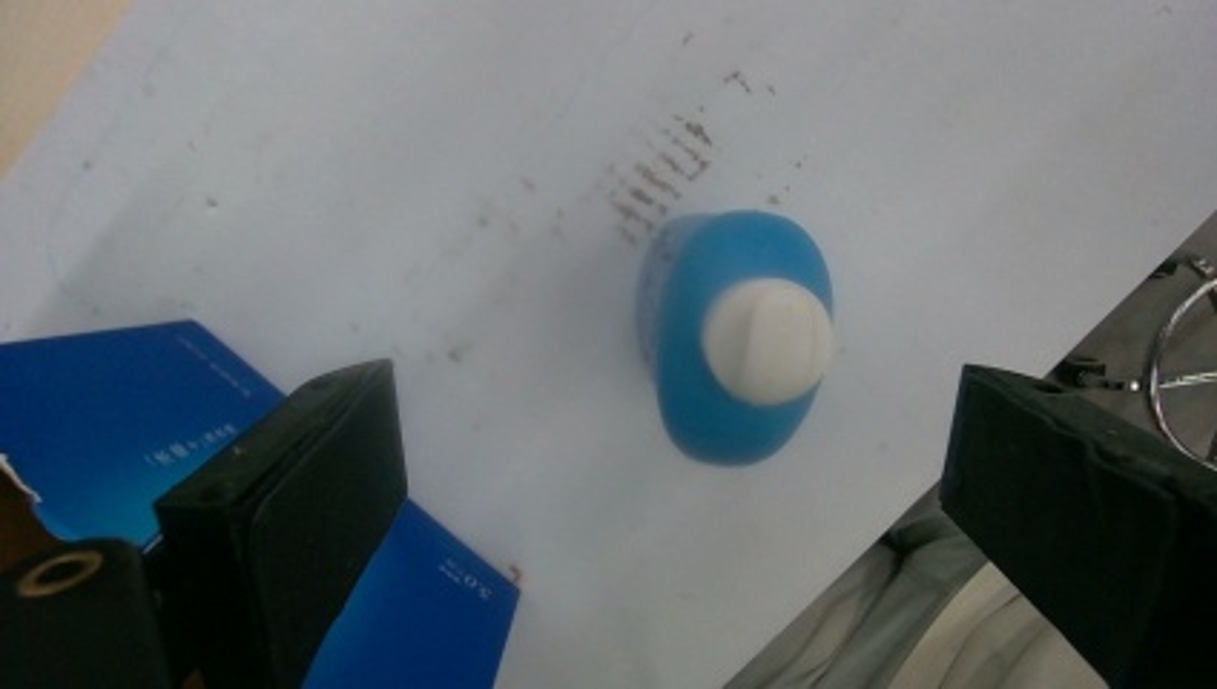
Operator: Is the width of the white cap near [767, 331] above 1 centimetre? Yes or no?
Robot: yes
